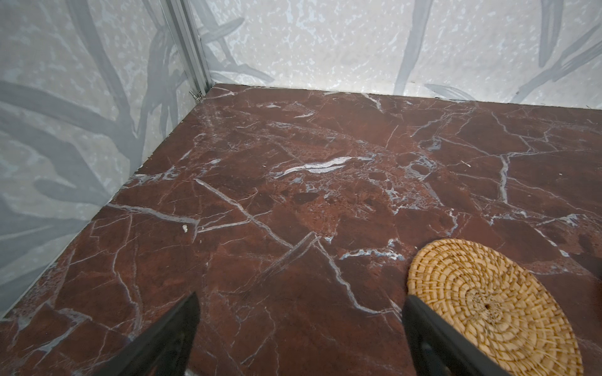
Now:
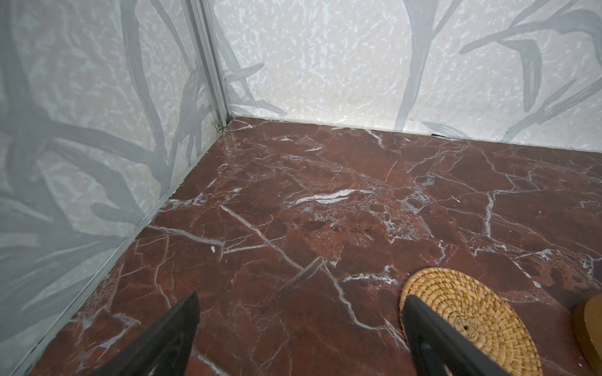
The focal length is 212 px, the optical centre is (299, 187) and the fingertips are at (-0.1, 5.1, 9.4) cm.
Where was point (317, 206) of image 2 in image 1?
[308, 176]
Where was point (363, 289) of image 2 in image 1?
[364, 267]
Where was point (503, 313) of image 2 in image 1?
[530, 287]
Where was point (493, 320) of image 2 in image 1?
[518, 296]
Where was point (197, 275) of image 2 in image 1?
[165, 259]
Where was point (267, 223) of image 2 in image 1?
[251, 197]
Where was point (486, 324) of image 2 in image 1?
[510, 302]
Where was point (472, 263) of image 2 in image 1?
[489, 232]
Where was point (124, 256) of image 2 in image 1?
[76, 240]
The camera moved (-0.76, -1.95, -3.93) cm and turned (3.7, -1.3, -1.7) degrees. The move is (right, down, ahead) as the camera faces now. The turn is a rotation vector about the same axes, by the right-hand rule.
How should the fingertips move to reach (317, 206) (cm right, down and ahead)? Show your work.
Same point in image 1: (308, 176)
Lens distortion: small, but non-square pixels can throw off triangulation
Depth by eye ≈ 28.5 cm
Right of the camera ≈ 2.3 cm
Down from the camera ≈ 2.4 cm
From the fingertips = (right, down, depth) - fingertips = (2.3, 2.4, 28.5) - (-0.1, 5.1, 9.4) = (2.4, -2.7, 19.1) cm
Would closing now pinch that exact spot? no
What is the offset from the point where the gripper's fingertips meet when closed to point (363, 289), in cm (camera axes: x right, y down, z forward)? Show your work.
Same point in image 1: (364, 267)
Lens distortion: small
Without the rotation = (364, 267) rotated by (-3.7, 1.3, 1.7) degrees = (368, 286)
Shift in x = 368 - 363 = 5 px, too small to triangulate
Depth by eye ≈ 21.2 cm
Right of the camera ≈ 6.4 cm
Down from the camera ≈ 9.6 cm
From the fingertips = (right, down, depth) - fingertips = (6.4, 9.6, 21.2) - (-0.1, 5.1, 9.4) = (6.5, 4.5, 11.8) cm
Would closing now pinch that exact spot? no
